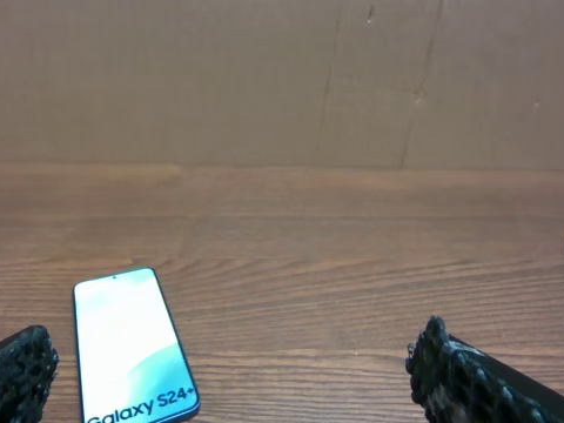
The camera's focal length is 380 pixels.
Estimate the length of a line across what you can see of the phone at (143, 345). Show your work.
Real span ≈ 7.7 cm
Edges: (77, 351), (180, 343)
Apparent span = √((180 - 77)² + (351 - 343)²) = 103 px
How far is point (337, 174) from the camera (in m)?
0.60
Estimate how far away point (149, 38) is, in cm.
52.2
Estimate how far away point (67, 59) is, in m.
0.53
